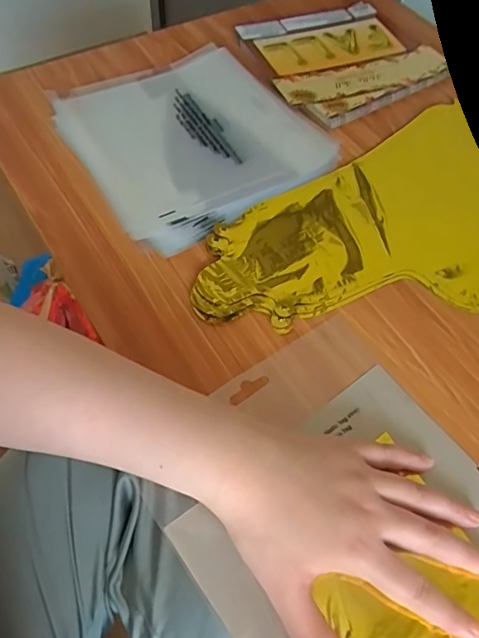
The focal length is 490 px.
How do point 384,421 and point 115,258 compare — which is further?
point 115,258

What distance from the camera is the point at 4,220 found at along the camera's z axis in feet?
5.343

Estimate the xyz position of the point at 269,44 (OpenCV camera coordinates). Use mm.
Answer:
(34, -309, 549)

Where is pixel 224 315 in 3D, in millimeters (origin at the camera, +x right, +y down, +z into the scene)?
(-12, -3, 380)

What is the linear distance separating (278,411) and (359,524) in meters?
0.092

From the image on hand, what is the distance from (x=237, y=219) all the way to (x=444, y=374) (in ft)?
0.692

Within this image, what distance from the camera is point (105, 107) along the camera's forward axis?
0.493 meters

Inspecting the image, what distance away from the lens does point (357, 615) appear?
0.913ft

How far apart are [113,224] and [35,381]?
170 millimetres

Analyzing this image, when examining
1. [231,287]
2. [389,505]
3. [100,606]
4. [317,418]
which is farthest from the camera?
[100,606]

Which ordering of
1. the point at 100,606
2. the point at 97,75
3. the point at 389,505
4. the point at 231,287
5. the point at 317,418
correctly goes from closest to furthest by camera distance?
the point at 389,505
the point at 317,418
the point at 231,287
the point at 100,606
the point at 97,75

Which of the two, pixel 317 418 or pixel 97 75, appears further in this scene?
pixel 97 75

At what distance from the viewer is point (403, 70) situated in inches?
21.20

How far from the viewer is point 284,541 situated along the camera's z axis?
0.267 m

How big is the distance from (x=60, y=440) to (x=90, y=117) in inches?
13.35

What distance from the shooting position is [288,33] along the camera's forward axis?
564mm

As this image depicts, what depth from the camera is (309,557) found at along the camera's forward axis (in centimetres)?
26.8

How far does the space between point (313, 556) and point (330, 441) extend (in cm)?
7.4

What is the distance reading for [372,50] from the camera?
0.558 metres

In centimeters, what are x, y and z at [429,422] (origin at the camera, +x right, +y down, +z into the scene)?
(13.5, 7.4, 34.7)

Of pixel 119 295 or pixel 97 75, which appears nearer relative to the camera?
pixel 119 295

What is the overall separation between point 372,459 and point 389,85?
409 millimetres

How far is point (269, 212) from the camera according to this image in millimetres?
433
